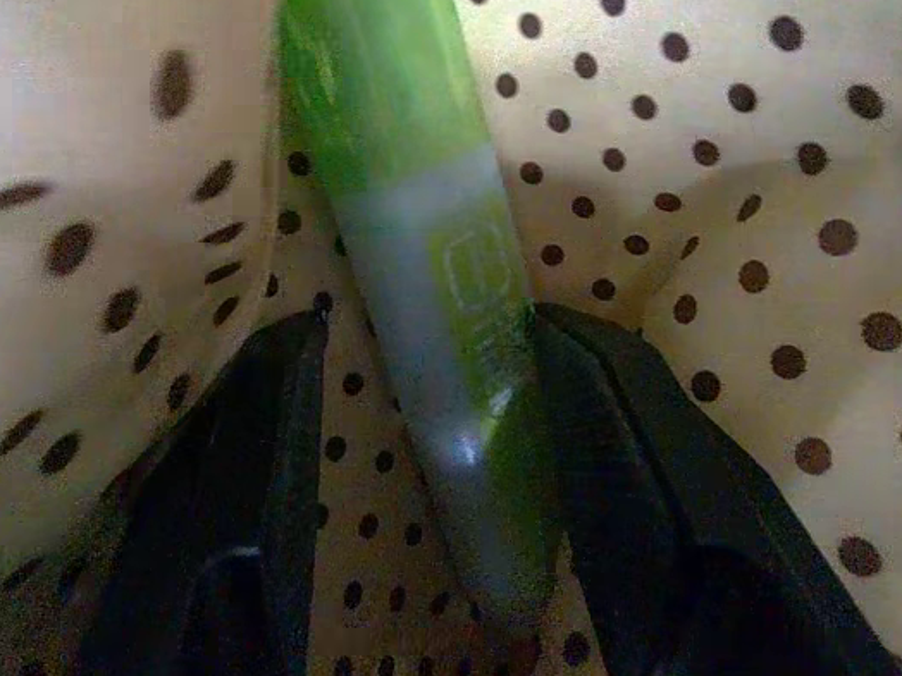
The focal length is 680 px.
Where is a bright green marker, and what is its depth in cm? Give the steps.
Pixel: (398, 203)
Opposite edges: (359, 288), (518, 245)
Apparent size = √((518 − 359)² + (288 − 245)²) = 165 px
Real size ≈ 2.3 cm
Depth = focal length × real size / apparent size = 680 × 2.3 / 165 = 9.5 cm
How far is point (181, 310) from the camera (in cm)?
7.0
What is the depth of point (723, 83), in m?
0.09
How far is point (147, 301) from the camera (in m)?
0.07
